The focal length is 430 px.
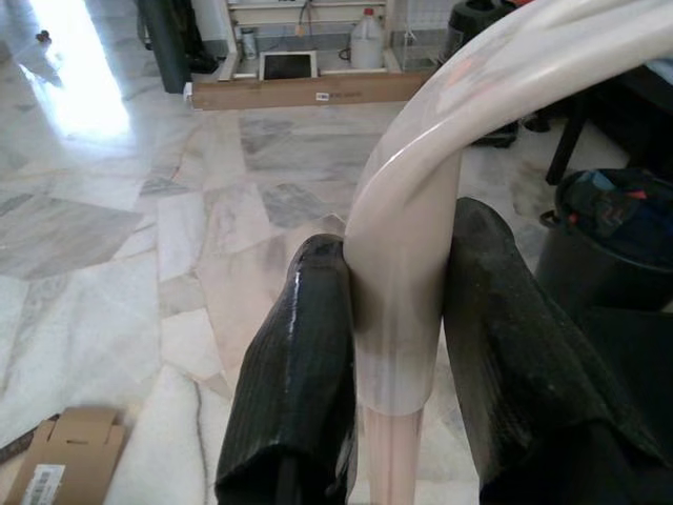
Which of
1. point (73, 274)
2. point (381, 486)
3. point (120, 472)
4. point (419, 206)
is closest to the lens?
point (419, 206)

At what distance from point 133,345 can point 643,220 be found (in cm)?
106.4

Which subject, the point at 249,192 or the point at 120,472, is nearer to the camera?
the point at 120,472

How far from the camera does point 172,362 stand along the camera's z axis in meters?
0.886

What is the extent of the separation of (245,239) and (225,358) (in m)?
0.365

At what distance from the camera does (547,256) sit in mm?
925

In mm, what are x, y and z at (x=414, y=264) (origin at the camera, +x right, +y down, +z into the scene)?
(14, 3, 77)

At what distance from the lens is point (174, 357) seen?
894mm

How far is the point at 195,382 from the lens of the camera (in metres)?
0.853

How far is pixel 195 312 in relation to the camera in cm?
97.6

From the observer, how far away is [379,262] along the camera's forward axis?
0.077 m

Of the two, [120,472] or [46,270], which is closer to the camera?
[120,472]

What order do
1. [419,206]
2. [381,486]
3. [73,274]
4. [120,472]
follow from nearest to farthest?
1. [419,206]
2. [381,486]
3. [120,472]
4. [73,274]

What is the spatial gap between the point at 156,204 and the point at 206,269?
0.344 metres

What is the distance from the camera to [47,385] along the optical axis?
85.5 centimetres

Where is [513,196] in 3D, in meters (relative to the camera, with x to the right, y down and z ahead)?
(0.533, -0.150, 1.282)

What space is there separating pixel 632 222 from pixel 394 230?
3.044 ft

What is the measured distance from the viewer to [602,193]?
2.843 feet

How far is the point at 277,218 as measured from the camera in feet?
3.978

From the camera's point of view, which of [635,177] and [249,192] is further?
[249,192]

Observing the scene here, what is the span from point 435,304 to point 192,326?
940mm

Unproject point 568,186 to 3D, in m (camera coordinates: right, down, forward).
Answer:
(0.485, -0.124, 0.890)

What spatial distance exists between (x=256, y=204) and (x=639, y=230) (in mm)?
938
